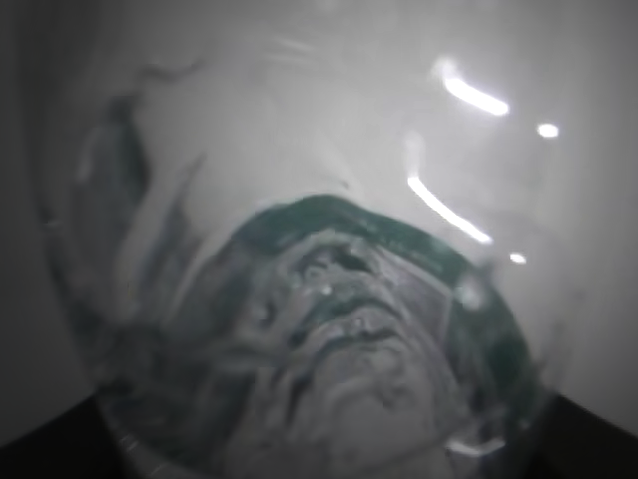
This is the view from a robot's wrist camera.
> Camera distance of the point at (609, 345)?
39 centimetres
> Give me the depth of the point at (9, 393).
23 centimetres
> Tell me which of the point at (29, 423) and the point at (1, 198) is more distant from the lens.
the point at (1, 198)
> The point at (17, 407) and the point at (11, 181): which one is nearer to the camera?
the point at (17, 407)
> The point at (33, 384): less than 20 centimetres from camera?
no
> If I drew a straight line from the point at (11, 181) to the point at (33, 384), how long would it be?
11 centimetres
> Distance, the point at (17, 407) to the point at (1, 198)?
11 centimetres
